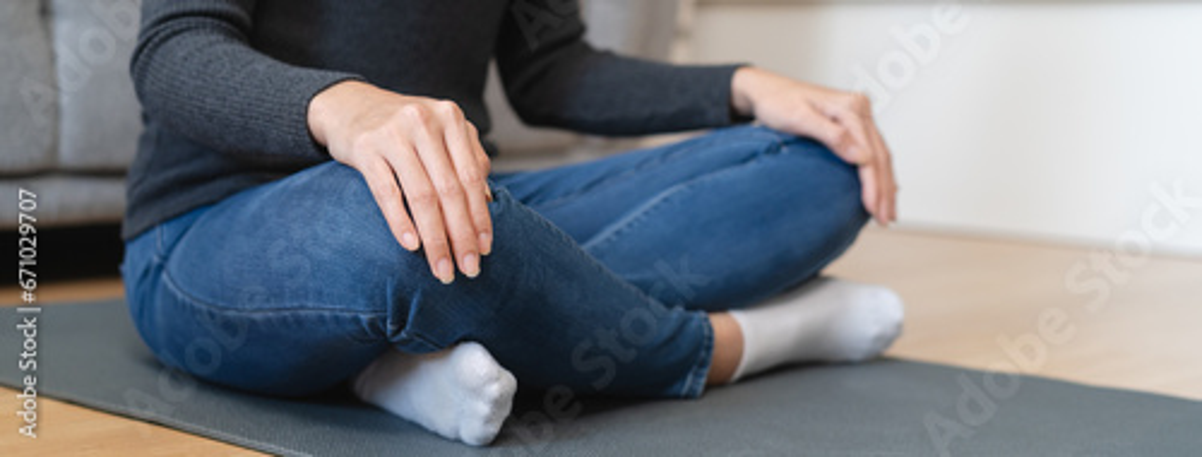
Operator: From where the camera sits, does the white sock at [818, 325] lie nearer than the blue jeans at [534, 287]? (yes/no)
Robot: No
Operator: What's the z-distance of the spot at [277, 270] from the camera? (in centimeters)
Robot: 164.0cm
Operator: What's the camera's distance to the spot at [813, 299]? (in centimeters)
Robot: 202.0cm
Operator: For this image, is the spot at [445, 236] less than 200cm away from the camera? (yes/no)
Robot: Yes
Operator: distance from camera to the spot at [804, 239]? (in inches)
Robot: 76.5in
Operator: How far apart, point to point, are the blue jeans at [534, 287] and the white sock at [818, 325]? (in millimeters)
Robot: 492mm
